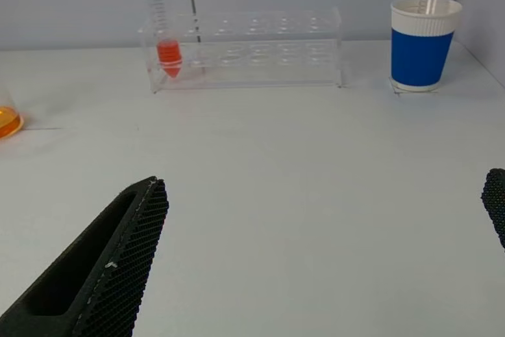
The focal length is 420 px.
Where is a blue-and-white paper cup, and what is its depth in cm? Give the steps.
Location: (420, 31)
Edge pixels: (425, 90), (426, 14)
Apparent span = √((426 − 425)² + (90 − 14)²) = 76 px
Physical span ≈ 8.6 cm
Depth = focal length × physical span ÷ apparent span = 420 × 8.6 ÷ 76 = 47.5 cm
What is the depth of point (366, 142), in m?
0.414
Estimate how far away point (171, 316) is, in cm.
26.0
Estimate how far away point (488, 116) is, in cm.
45.2
